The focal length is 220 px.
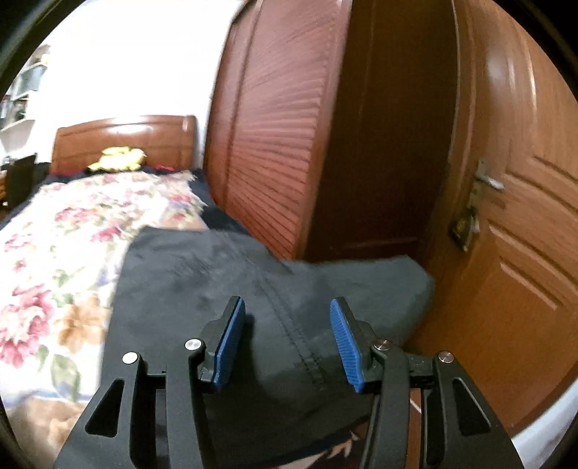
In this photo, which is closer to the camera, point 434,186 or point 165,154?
point 434,186

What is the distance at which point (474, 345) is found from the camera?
0.506 metres

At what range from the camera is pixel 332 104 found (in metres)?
0.366

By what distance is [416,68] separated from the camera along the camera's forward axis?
0.366 meters

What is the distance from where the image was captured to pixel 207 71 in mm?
1377

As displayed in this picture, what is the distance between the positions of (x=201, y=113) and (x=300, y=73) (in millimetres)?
1466

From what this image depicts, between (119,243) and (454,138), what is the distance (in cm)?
94.5

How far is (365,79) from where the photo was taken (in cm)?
35.6

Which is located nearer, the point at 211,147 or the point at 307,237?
the point at 307,237

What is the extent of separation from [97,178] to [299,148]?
135.7 cm

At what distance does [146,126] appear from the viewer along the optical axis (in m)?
1.333

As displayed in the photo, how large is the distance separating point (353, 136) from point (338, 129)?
0.042m

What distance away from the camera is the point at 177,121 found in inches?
56.92

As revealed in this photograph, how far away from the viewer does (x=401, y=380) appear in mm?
56

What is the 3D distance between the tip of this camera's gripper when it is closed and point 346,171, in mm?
385

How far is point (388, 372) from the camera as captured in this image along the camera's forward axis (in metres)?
0.061

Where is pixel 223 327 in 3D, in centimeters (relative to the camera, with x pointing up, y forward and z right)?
(-3.3, 8.7, -2.7)

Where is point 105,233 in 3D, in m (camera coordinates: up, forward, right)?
(0.030, 0.459, -0.479)

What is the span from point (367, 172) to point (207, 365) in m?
0.491

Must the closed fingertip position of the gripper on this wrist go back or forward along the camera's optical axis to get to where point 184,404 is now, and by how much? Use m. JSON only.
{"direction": "back", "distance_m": 0.082}

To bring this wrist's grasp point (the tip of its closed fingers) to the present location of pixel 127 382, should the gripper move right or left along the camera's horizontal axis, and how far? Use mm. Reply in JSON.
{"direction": "left", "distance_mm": 53}

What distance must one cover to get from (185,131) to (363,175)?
5.216ft

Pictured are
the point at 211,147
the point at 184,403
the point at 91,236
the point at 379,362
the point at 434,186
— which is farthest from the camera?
the point at 211,147

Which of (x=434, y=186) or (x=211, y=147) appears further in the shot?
(x=211, y=147)

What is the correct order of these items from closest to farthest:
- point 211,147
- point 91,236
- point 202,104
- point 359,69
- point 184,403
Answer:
point 184,403 < point 359,69 < point 91,236 < point 211,147 < point 202,104

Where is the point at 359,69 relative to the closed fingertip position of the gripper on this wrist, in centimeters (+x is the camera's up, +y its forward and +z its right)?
(38.5, 21.0, 13.8)

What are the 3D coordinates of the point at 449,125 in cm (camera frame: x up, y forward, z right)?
(35.3, 48.5, 47.2)
